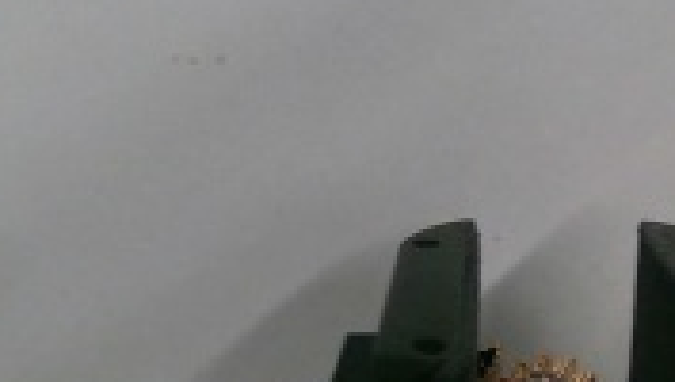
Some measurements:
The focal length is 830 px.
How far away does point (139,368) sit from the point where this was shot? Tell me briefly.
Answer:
Looking through the camera, point (139,368) is about 0.113 meters away.
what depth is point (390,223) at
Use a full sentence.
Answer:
The distance between the camera and point (390,223) comes out to 0.120 meters.
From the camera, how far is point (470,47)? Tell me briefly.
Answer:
The photo places point (470,47) at a depth of 0.131 meters.
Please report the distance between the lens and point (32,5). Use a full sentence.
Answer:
From where the picture was taken, point (32,5) is about 0.132 meters away.
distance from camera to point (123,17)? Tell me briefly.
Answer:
Point (123,17) is at a depth of 0.132 meters.
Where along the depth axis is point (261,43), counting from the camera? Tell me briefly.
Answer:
The depth of point (261,43) is 0.131 meters.
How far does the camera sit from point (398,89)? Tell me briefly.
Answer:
Point (398,89) lies at roughly 0.128 meters from the camera.
